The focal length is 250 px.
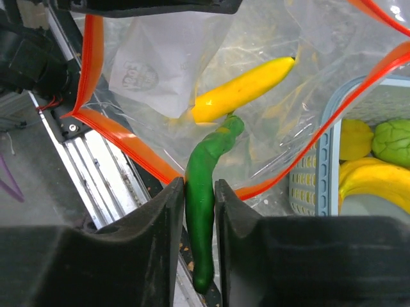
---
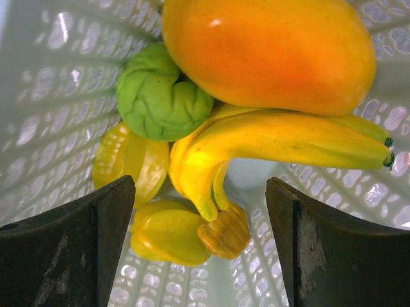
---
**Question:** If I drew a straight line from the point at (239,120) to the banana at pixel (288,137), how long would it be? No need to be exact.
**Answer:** 0.04 metres

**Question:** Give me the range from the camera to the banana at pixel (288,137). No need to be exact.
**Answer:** 0.14 metres

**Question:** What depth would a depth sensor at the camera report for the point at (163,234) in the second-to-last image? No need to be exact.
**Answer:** 0.09 metres

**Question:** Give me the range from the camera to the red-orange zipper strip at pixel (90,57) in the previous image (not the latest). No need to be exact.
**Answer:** 0.13 metres

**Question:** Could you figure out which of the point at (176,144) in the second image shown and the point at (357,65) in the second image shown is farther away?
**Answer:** the point at (176,144) in the second image shown

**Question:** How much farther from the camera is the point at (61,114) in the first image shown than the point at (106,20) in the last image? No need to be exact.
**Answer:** 0.27 metres

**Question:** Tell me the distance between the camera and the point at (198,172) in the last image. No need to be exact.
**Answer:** 0.20 metres

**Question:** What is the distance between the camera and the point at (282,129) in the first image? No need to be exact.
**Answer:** 0.41 metres

